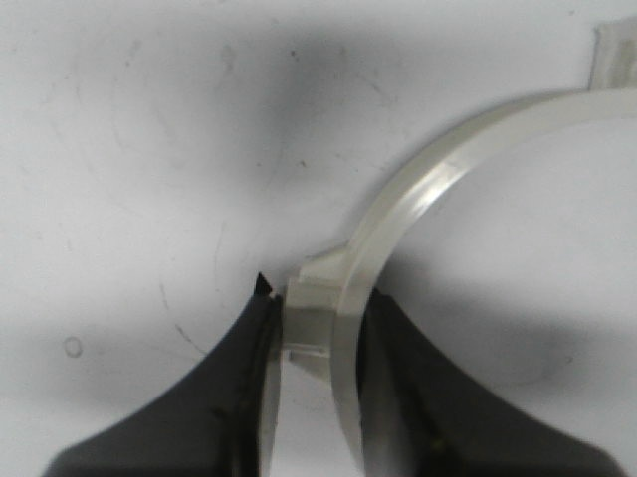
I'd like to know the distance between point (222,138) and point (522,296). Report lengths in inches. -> Somewhere around 3.4 inches.
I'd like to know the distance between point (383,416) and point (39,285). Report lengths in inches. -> Somewhere around 3.6 inches.
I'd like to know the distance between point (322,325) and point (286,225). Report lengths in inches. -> Somewhere around 1.0 inches.
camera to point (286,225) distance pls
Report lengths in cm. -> The depth is 12.2 centimeters.
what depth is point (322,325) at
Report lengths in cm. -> It's about 12.0 centimeters away.
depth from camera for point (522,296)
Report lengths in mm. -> Point (522,296) sits about 127 millimeters away.
